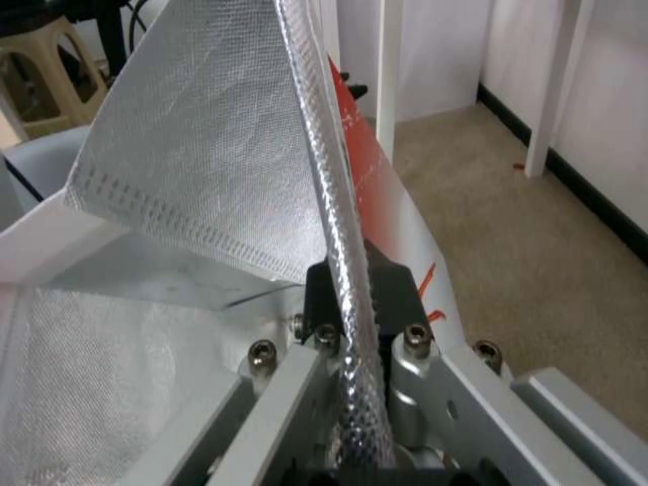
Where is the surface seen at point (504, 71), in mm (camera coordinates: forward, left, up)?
(1262, -697, 496)

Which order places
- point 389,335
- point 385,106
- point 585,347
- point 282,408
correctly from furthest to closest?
point 385,106
point 585,347
point 389,335
point 282,408

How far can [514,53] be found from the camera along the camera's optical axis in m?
1.197

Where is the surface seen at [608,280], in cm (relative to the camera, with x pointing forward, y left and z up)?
(80.6, -70.4, -7.1)

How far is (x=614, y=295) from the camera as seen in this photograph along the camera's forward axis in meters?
0.778

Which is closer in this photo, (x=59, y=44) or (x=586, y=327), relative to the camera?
(x=586, y=327)

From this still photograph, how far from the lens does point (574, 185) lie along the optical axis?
3.281ft

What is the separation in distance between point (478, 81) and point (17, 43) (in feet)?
5.963

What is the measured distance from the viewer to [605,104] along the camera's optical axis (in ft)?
2.862

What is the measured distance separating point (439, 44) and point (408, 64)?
5.28 inches

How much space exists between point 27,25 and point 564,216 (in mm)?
1930

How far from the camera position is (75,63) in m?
1.496

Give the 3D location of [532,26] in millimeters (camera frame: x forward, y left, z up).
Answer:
(1088, -695, 542)

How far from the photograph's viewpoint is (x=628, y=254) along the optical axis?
33.17 inches

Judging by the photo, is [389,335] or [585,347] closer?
[389,335]

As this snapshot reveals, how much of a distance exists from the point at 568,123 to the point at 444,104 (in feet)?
1.691

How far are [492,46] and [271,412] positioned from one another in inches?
60.72

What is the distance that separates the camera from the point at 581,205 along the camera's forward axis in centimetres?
96.8

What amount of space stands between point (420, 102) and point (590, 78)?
0.608 metres

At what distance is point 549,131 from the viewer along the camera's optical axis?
1008mm

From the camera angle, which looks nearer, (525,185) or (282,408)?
(282,408)

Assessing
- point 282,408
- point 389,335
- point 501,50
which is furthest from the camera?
point 501,50

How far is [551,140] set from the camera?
1.071 meters
